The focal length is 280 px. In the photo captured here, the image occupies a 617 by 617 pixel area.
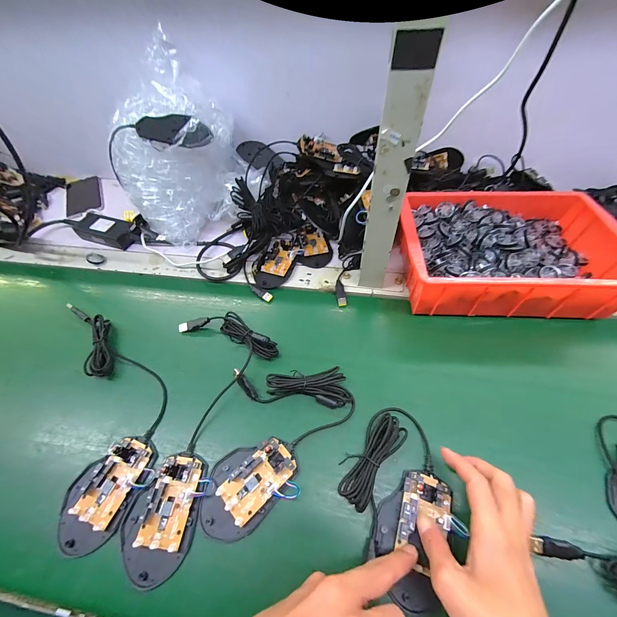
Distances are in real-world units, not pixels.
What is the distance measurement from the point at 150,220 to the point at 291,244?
0.261m

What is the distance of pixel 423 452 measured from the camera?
1.052 ft

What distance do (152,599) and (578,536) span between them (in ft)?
1.335

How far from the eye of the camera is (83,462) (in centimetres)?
33.1

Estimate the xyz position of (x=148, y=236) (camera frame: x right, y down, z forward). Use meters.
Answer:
(-0.306, -0.137, 0.539)

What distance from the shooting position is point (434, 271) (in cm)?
41.6

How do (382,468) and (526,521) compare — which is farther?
(382,468)

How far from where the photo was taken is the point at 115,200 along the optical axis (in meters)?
0.666

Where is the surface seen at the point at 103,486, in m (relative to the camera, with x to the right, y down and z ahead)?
(-0.224, 0.194, 0.309)

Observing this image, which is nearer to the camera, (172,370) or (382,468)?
(382,468)

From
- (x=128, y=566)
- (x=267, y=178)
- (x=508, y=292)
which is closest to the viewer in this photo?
(x=128, y=566)

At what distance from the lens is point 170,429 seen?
34.9cm

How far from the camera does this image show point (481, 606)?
0.666 ft

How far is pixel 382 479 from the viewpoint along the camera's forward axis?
0.308 meters

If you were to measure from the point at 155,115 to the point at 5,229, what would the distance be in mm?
341

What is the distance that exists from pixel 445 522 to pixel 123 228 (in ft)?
2.149

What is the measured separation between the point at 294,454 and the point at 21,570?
28.9 centimetres

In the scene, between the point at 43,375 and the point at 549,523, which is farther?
the point at 43,375

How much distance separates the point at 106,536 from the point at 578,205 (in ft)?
2.510

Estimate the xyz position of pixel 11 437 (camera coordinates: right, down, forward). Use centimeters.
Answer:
(-116.6, 50.8, 110.8)

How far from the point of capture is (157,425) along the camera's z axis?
35.2cm

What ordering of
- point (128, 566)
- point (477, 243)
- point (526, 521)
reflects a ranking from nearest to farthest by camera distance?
point (526, 521)
point (128, 566)
point (477, 243)

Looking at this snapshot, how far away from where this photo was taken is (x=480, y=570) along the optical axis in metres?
0.215
